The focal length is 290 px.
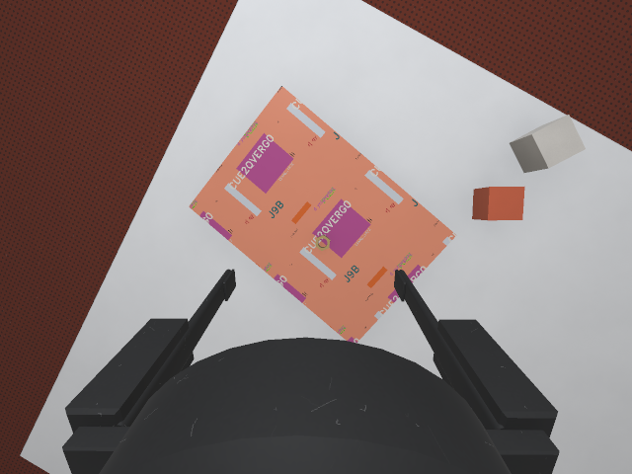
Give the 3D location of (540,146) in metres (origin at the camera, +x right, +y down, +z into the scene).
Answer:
(0.185, -0.074, 0.236)

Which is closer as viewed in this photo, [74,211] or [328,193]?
[328,193]

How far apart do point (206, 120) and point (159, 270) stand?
6.37 inches

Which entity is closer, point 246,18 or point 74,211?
point 246,18

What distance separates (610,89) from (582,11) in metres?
0.251

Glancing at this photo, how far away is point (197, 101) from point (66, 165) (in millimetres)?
1092

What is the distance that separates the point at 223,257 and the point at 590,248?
0.355 meters

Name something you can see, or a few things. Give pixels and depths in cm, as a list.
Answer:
- book (311, 199): 26.9 cm
- cube (498, 203): 24.6 cm
- nut (322, 248): 26.5 cm

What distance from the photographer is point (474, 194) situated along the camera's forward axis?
0.271 metres

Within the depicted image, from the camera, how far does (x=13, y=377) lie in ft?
3.725

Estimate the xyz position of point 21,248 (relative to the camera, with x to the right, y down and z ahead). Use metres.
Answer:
(-1.109, 0.043, 1.079)

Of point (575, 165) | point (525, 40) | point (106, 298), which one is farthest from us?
point (525, 40)

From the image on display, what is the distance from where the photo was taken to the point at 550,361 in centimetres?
28.4

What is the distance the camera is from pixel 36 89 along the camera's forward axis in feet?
3.335

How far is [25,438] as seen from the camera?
3.802 ft

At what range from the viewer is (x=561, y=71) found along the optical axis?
891mm

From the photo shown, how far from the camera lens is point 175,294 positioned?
30.5 centimetres

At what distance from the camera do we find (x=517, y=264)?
27.7 centimetres
